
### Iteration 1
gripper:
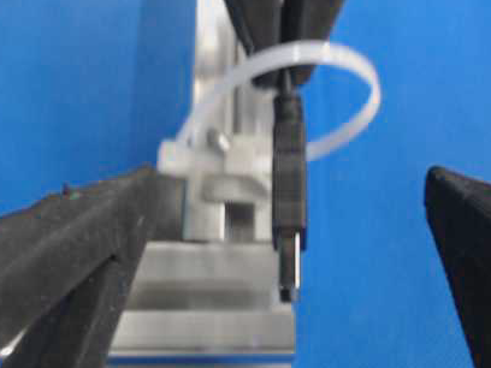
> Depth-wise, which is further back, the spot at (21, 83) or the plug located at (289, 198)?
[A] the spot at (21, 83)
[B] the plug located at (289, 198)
[A]

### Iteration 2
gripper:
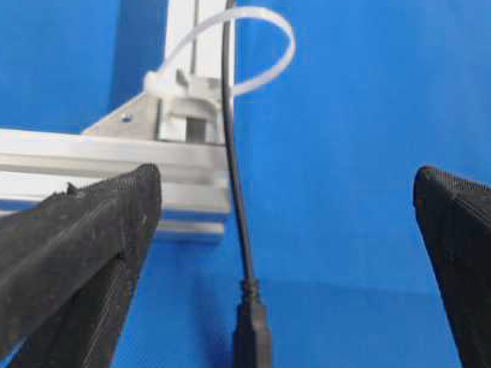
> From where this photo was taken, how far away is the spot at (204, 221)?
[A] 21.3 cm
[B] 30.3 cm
[B]
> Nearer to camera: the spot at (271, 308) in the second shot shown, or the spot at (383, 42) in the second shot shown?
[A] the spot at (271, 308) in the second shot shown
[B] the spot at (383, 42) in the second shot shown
[A]
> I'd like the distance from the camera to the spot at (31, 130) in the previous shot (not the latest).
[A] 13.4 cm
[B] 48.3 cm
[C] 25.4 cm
[C]
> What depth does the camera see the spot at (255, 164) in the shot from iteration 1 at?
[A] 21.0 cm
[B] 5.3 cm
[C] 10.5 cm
[A]
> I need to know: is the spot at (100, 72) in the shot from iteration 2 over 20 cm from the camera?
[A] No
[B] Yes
[B]
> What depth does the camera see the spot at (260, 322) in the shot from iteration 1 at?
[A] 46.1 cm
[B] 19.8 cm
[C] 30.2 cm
[B]
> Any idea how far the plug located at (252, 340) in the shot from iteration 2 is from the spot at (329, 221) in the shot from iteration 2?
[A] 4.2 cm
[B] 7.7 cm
[B]
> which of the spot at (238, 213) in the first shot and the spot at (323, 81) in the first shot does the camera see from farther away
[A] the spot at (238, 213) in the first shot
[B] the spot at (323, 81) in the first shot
[B]
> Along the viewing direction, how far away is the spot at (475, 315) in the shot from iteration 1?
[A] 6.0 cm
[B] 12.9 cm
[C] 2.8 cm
[B]
